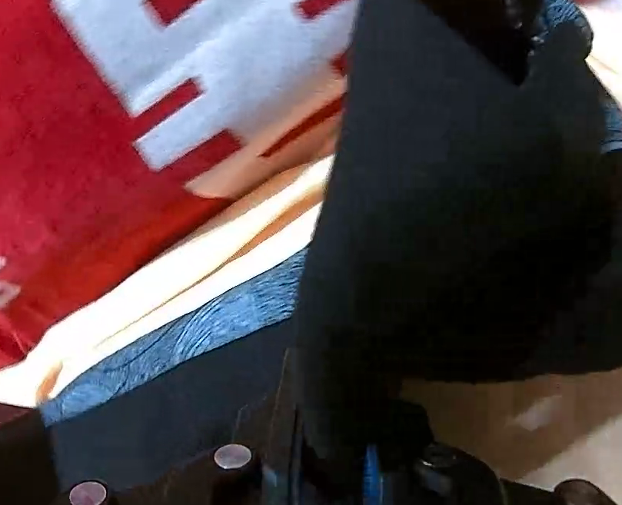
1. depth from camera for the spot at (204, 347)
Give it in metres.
about 0.263 m
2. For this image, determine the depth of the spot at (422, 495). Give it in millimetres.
about 72 mm
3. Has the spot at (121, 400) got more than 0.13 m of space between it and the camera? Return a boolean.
true
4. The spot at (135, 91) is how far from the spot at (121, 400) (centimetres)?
about 19.8 cm
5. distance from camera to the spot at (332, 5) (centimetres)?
about 21.5 cm
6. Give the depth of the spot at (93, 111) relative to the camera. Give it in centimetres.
about 25.1 cm
